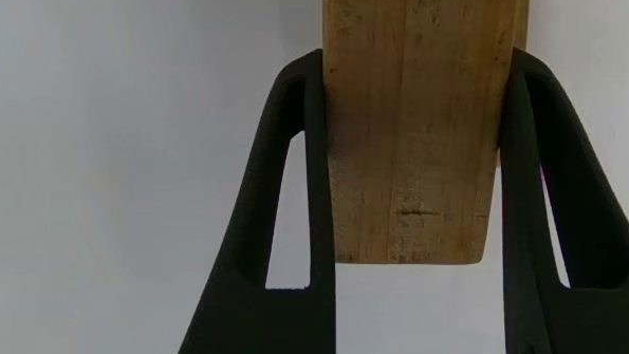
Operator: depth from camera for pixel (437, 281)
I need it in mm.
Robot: Approx. 231 mm.
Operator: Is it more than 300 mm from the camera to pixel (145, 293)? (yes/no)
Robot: No.
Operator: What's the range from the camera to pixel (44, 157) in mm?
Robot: Approx. 209 mm.
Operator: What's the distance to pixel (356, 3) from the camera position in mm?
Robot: Approx. 112 mm.
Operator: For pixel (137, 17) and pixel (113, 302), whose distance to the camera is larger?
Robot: Pixel (113, 302).
